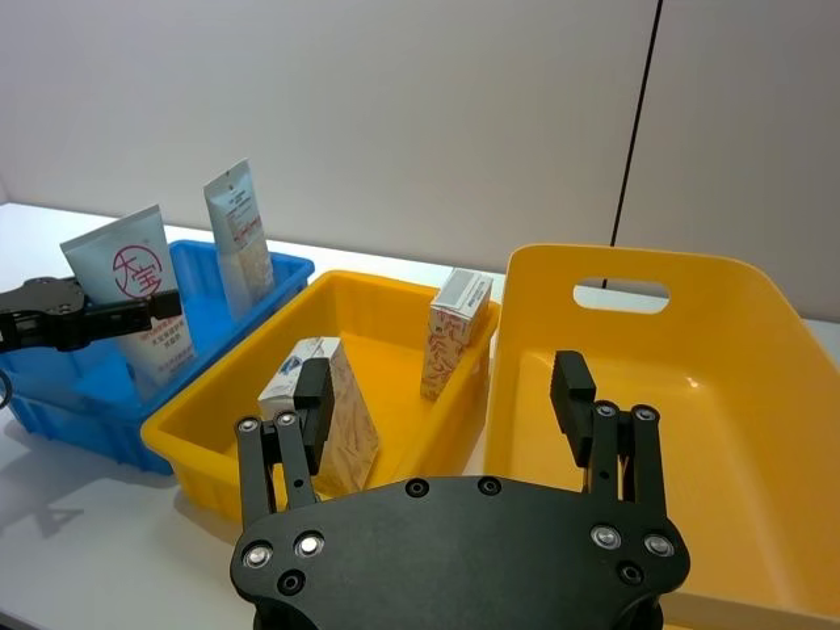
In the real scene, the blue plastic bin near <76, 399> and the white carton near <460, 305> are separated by 28 cm, point to point.
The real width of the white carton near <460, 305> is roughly 3 cm.
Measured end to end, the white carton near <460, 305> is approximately 10 cm.
